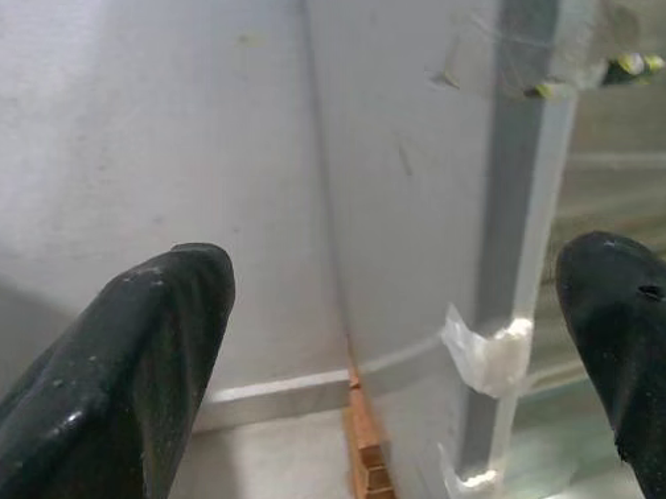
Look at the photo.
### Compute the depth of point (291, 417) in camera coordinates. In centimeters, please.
~96.3 cm

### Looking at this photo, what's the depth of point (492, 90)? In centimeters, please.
~16.7 cm

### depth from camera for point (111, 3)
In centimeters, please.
~54.4 cm

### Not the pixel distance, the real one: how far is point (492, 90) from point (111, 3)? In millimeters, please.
~504 mm

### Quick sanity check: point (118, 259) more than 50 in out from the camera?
no

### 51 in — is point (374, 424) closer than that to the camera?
yes

